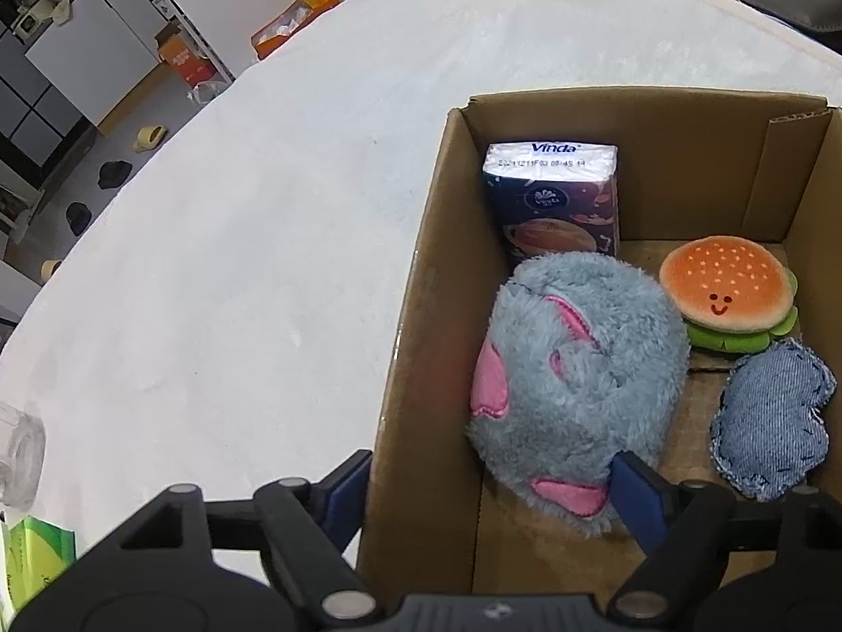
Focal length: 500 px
Q1. Which sits closer to the camera, the plush toy @ 582,365 or the cardboard box @ 779,177, in this frame?
A1. plush toy

Q2. Give your best guess for how wide the plush toy @ 582,365 is. In cm, please. Just the number.
A2. 7

